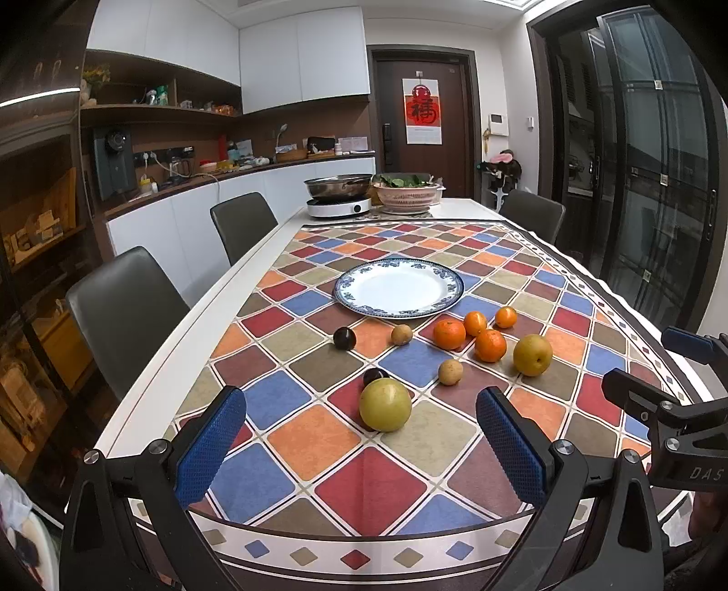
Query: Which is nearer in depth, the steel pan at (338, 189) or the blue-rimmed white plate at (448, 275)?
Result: the blue-rimmed white plate
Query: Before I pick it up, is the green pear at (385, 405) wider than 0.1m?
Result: nope
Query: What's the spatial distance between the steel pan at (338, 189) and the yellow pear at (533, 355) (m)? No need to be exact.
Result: 0.86m
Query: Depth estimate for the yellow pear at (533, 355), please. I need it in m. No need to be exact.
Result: 0.26m
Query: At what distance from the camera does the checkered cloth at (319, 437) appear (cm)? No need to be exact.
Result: 24cm
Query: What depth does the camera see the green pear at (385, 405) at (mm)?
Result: 228mm
